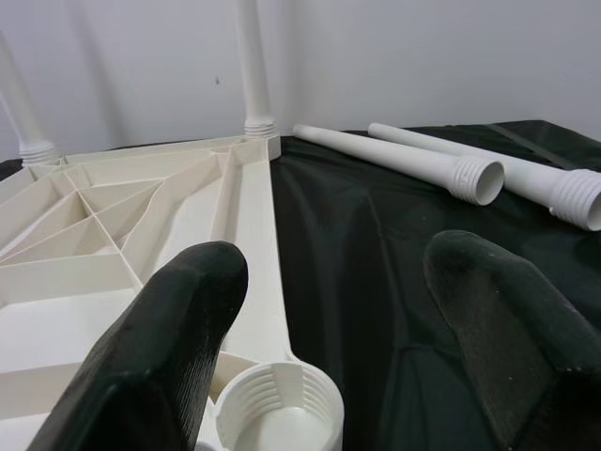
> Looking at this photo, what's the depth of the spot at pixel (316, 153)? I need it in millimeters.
562 mm
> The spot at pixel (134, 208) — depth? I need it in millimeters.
410 mm
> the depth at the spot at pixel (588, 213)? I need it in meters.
0.304 m
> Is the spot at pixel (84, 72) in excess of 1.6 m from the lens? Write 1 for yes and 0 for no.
0
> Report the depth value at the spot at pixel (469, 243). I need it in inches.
3.4 in
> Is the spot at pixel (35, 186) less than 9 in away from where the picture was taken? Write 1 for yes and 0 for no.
0
